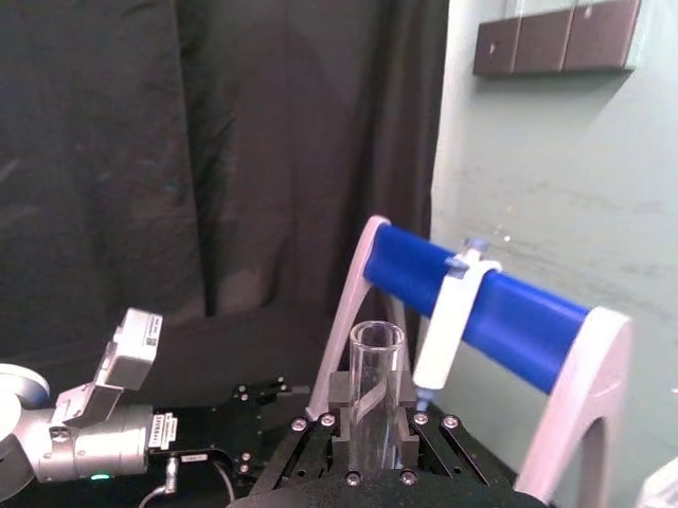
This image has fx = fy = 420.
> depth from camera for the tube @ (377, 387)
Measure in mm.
138
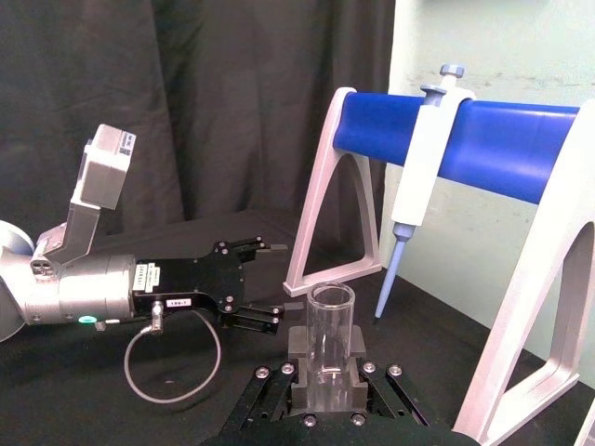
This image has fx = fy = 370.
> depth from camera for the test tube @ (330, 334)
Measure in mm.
142
